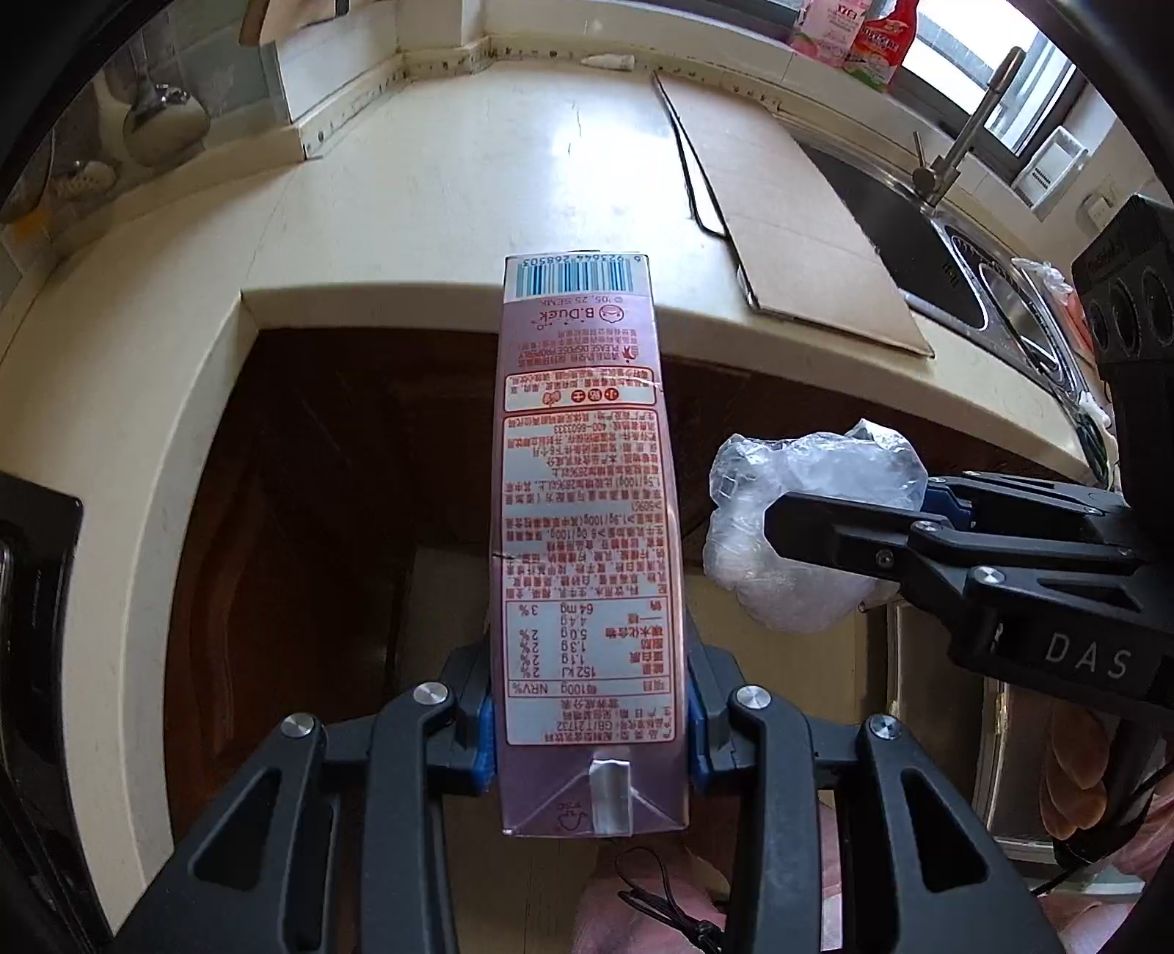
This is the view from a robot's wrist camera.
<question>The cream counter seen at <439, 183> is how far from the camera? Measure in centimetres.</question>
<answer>25.1cm</answer>
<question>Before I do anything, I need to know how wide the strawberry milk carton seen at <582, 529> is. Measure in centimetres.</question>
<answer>3.4cm</answer>
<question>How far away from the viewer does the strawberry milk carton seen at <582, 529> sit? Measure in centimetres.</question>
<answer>8.2cm</answer>
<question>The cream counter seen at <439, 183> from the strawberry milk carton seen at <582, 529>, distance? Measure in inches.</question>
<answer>11.9in</answer>
